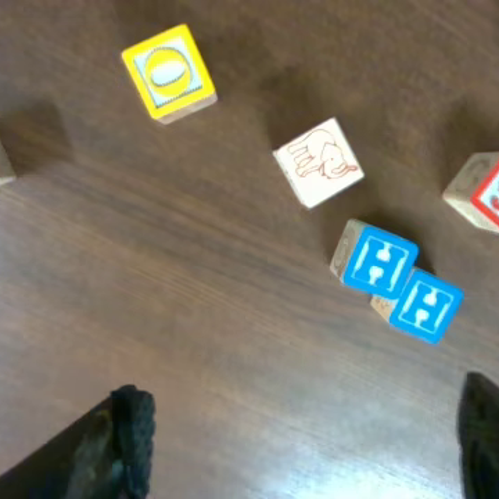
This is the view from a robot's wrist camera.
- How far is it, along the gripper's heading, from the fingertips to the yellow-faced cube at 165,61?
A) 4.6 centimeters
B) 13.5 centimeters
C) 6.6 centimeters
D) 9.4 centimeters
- B)
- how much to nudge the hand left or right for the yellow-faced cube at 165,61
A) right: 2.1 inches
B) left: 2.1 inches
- B)
